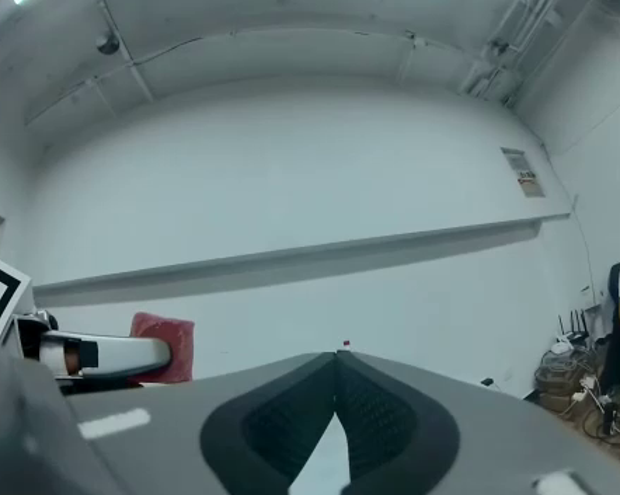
Input: Estimate the depth separation of the surface at [467, 100] relative to the surface at [473, 290]. I need it in m. Leave out the unit.
Output: 0.5
Input: Which lies at the greater depth: the surface at [421, 254] or the surface at [488, 97]?
Output: surface at [488, 97]
Input: The surface at [170, 222] is how far from the camera, in m? Leave out the unit.
Output: 1.2
Input: Based on this photo, what's the distance between the surface at [467, 100] and the surface at [473, 290], in m? Leave out the unit.
Output: 2.1
